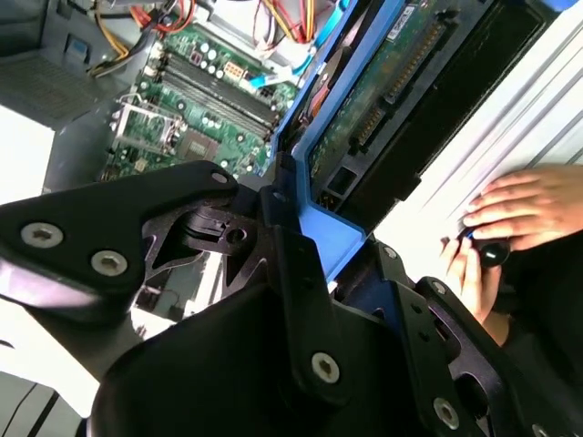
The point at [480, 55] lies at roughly 10.1 centimetres from the camera.
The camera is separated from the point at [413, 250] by 52.7 centimetres.
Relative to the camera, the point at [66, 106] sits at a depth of 31.0 centimetres.
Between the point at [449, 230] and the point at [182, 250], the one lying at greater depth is the point at [449, 230].
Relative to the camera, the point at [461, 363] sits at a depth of 10.2 centimetres.
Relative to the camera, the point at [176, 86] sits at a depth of 38.9 centimetres.
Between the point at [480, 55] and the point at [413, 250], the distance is 45.4 centimetres.
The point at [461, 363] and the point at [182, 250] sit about 8.7 centimetres from each other.
